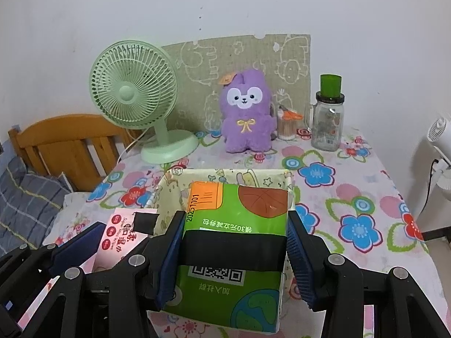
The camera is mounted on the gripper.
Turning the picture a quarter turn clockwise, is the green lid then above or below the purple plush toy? below
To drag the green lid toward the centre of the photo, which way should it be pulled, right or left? left
